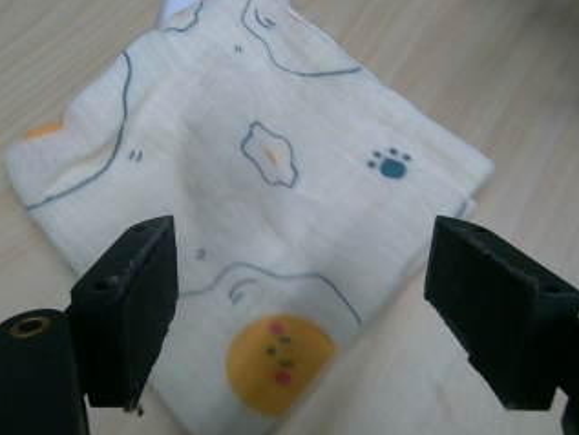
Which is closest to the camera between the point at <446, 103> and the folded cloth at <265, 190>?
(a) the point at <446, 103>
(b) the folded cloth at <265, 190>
b
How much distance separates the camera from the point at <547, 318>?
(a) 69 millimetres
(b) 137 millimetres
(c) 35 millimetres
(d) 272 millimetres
a
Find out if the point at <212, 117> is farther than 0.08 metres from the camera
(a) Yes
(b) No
a
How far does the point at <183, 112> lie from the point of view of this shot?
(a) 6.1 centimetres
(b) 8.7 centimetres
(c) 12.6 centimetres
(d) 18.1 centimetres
d
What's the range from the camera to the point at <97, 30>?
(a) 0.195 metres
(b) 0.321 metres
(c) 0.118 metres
a
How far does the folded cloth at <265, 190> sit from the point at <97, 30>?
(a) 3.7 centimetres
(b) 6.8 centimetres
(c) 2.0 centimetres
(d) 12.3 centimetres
d
